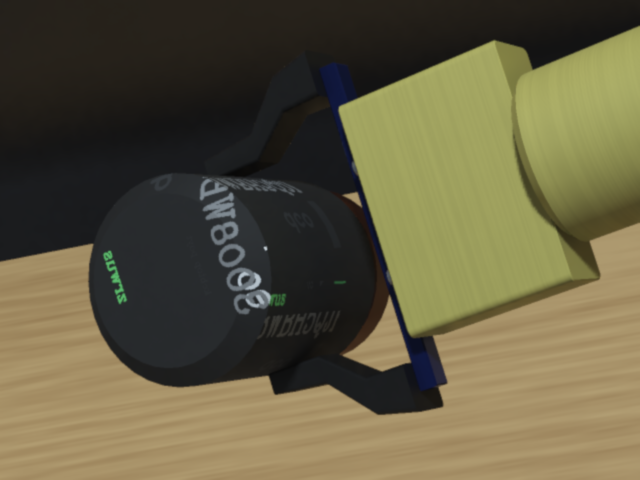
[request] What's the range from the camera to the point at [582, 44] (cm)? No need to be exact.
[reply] 100 cm
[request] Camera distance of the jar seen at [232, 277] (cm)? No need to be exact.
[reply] 50 cm
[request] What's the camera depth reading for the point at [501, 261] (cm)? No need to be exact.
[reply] 50 cm
